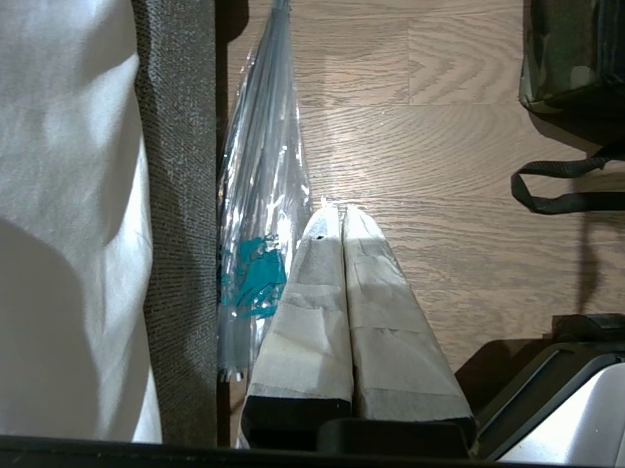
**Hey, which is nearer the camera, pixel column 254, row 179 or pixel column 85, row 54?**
pixel column 85, row 54

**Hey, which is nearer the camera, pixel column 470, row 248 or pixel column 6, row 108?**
pixel column 6, row 108

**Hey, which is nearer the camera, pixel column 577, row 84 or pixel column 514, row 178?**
pixel column 577, row 84

